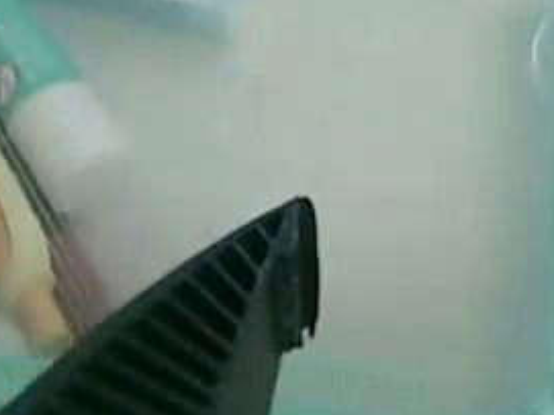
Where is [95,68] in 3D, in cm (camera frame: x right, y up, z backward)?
(-4.3, 3.3, -22.4)

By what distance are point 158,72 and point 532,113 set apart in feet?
0.290

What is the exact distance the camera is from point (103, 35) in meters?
0.228

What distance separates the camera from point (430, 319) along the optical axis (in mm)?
186

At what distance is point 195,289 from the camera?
0.376ft

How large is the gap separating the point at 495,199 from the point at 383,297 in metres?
0.032

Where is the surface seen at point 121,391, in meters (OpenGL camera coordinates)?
(-0.016, -0.019, -0.100)

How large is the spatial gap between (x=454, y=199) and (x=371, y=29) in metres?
0.049

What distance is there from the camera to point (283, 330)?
0.126 m

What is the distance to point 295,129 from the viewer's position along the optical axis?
0.209 m

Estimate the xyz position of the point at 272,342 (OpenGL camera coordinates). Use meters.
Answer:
(0.000, -0.017, -0.124)

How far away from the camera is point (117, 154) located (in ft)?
0.689

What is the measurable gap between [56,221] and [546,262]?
0.342ft

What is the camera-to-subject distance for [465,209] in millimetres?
195

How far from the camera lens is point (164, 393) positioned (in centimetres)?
10.1

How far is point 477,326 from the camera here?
0.185 m

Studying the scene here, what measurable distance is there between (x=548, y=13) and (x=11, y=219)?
131 mm

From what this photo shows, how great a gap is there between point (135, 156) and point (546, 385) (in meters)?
0.101
